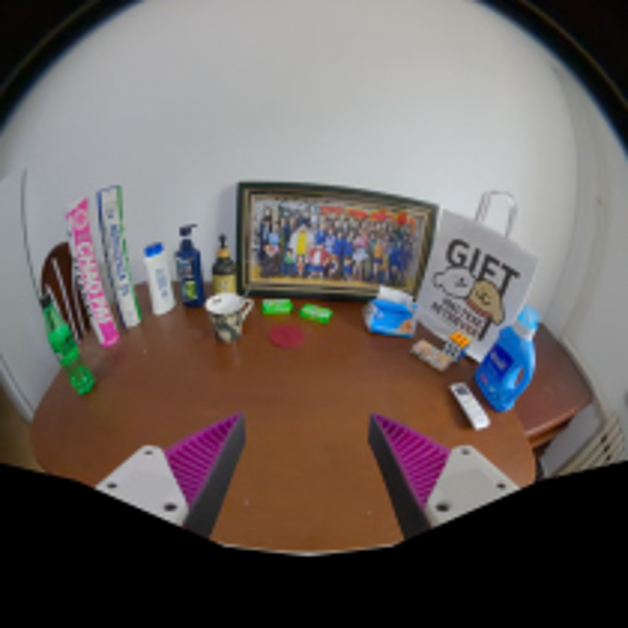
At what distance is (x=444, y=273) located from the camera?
67.0cm

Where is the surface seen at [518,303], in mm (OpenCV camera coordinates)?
(516, -29, 504)

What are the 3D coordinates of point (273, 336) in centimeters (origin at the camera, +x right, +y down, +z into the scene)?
(-10.2, 5.7, 65.9)

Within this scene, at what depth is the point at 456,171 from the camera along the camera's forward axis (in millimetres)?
711

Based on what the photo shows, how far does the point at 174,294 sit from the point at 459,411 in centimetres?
89.2

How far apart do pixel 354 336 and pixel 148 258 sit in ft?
1.96

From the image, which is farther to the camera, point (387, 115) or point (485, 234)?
point (387, 115)

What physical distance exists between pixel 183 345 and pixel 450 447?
2.122ft

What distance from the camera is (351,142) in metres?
0.66

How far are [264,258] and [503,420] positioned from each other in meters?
0.80

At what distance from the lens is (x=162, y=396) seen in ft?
1.49

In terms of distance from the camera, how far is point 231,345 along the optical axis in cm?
61.4

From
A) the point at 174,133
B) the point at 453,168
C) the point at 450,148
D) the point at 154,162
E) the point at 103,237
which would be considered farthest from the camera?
the point at 453,168

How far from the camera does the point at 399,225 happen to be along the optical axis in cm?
76.1

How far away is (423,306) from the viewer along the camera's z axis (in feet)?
2.47

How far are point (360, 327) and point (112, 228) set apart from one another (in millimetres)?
716

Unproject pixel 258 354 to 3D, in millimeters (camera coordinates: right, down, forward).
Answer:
(-129, 94, 598)

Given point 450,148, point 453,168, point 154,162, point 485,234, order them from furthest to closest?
point 453,168 > point 450,148 > point 154,162 > point 485,234

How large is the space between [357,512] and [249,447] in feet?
0.70

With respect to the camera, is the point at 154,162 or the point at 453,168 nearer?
the point at 154,162

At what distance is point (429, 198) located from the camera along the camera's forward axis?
0.77 meters

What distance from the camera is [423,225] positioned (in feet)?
2.50

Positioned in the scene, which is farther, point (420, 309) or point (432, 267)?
point (420, 309)
